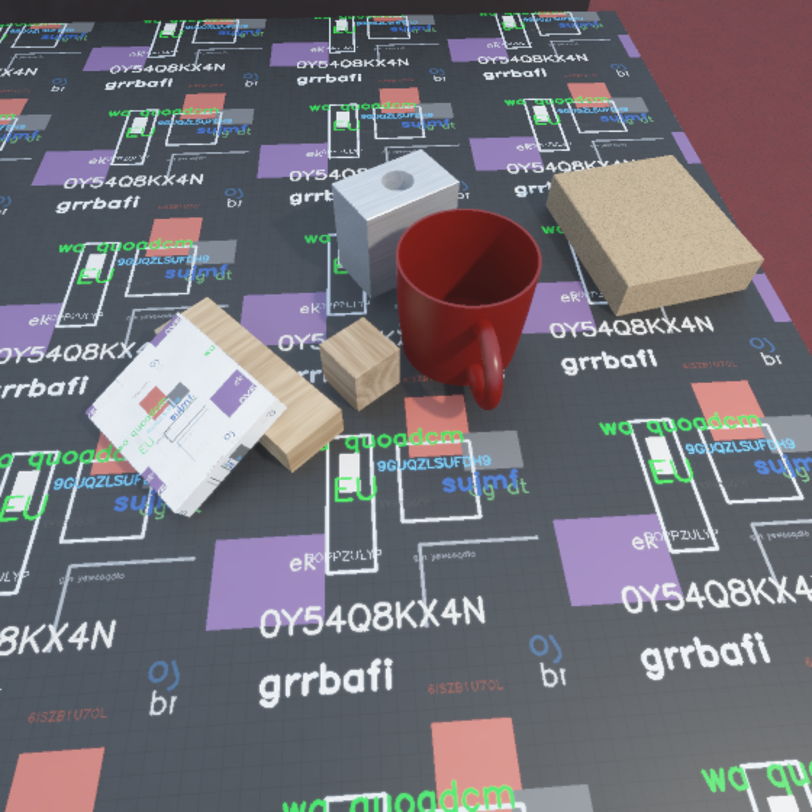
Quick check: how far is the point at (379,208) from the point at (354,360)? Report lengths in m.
0.10 m
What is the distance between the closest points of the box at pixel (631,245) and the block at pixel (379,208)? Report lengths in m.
0.09 m
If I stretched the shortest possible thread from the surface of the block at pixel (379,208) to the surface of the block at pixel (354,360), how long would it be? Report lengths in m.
0.05 m
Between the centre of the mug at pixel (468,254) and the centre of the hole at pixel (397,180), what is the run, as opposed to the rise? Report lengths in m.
0.09 m
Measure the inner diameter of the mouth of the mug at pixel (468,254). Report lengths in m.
0.08 m
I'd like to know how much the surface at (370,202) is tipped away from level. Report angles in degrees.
0°
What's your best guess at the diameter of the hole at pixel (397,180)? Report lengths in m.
0.02 m
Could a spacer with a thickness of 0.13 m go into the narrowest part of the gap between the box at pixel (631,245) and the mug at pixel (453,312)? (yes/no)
no
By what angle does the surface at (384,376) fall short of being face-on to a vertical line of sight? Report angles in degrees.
90°
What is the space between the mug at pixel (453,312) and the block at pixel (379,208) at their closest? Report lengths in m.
0.02 m
